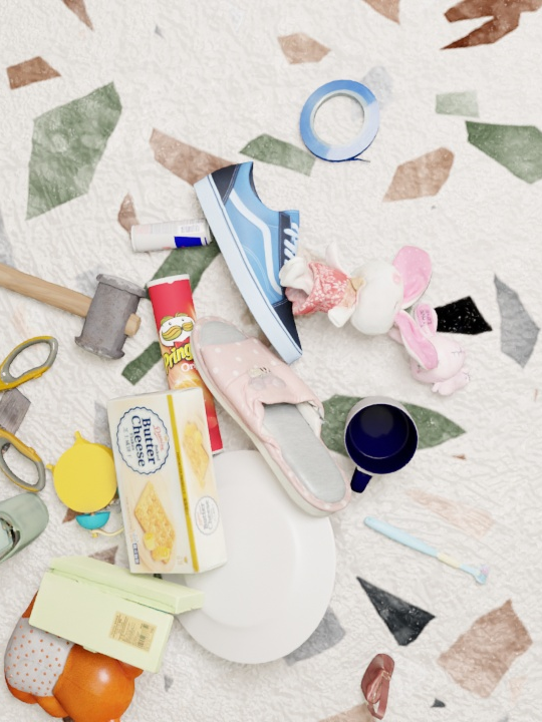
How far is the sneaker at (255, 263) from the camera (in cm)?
106.3
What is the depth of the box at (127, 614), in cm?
107.3
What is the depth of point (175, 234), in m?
1.090
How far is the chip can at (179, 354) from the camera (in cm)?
110.1
